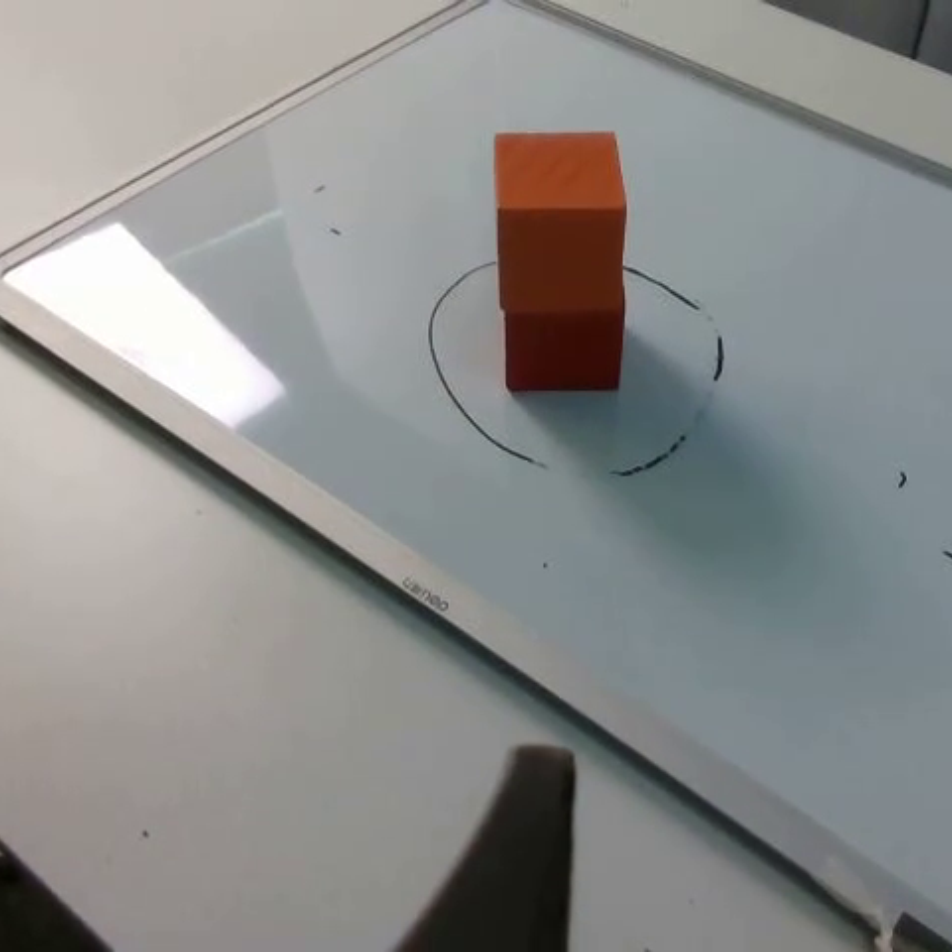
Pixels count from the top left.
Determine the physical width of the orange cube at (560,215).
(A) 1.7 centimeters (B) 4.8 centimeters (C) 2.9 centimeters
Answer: B
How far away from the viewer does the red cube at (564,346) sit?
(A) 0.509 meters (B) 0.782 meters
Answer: A
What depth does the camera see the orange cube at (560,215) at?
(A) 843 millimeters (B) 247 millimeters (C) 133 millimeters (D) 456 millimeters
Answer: D
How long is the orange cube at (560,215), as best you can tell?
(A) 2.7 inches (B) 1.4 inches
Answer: A
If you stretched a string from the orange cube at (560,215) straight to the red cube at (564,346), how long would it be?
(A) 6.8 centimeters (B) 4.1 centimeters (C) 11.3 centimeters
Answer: A
